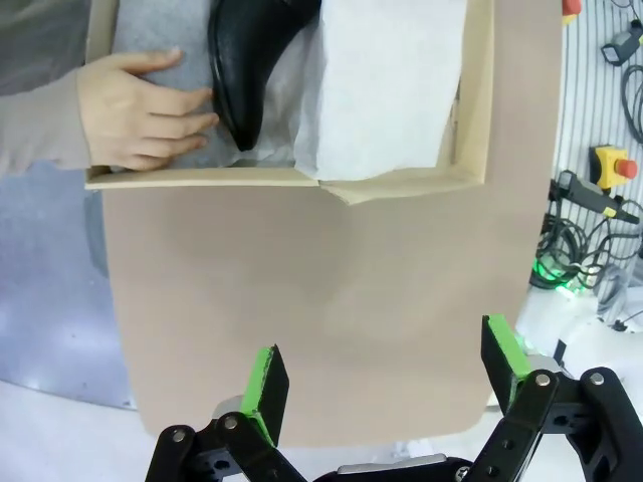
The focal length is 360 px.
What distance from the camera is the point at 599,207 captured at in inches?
22.94

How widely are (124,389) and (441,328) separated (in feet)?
5.519

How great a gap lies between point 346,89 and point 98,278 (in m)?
1.477

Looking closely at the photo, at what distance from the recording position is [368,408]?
543 millimetres

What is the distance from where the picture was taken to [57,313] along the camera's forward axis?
138.3cm

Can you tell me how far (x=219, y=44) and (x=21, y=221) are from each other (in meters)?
1.576

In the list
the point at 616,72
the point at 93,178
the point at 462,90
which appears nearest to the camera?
the point at 93,178

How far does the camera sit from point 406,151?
33.5cm

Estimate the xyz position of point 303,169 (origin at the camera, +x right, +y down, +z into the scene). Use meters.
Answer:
(-0.016, -0.066, 0.304)

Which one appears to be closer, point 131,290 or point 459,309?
point 131,290

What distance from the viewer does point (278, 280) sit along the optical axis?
454 millimetres

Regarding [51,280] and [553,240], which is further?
[51,280]

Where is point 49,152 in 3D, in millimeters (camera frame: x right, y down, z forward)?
(-220, -76, 228)

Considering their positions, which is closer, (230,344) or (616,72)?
(230,344)

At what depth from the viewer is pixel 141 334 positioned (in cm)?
45.5

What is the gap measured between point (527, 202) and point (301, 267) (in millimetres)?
330

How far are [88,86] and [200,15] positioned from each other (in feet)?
0.393

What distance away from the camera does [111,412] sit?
5.107 ft

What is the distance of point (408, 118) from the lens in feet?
1.079

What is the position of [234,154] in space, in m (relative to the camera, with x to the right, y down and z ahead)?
(-0.087, -0.091, 0.346)

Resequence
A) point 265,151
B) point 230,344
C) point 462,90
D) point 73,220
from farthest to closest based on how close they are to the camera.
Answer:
1. point 73,220
2. point 230,344
3. point 462,90
4. point 265,151

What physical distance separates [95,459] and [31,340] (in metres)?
0.890

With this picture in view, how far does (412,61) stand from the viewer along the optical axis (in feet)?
1.032
